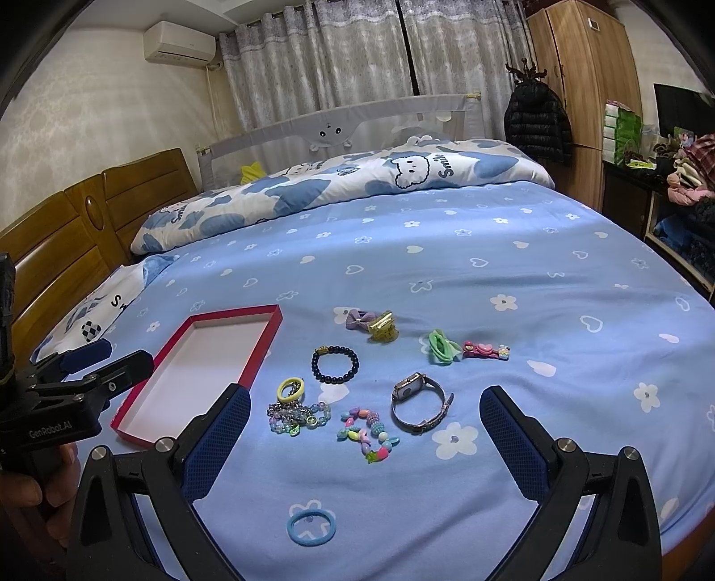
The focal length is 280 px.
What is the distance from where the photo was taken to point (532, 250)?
48.8 centimetres

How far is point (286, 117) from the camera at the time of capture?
73.32 inches

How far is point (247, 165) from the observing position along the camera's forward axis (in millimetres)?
1526

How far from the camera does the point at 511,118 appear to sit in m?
1.561

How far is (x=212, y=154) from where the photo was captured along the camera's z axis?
1464 millimetres

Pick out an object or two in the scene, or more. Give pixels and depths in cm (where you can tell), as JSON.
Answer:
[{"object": "red-rimmed box", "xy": [268, 333], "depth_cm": 39.4}, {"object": "black bead bracelet", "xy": [335, 364]}, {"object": "yellow ring", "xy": [291, 390]}, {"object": "pale bead chain", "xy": [297, 416]}, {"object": "blue hair tie", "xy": [309, 528]}, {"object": "colourful bead bracelet", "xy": [367, 434]}]

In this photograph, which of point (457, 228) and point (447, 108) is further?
point (447, 108)

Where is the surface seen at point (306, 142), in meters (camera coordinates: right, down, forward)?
(-0.338, -1.004, 1.438)

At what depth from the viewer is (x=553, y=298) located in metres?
0.353

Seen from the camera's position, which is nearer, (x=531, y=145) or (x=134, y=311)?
(x=134, y=311)

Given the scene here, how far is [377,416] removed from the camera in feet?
0.847

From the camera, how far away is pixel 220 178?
157.4 cm

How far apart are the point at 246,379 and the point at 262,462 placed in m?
0.116

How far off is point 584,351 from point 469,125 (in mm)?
1600

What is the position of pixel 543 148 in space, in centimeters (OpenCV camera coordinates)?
(136.3, -119.4, 148.2)

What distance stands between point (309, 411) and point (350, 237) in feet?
1.653

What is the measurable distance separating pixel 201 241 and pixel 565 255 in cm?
125.4

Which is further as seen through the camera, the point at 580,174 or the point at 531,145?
the point at 531,145
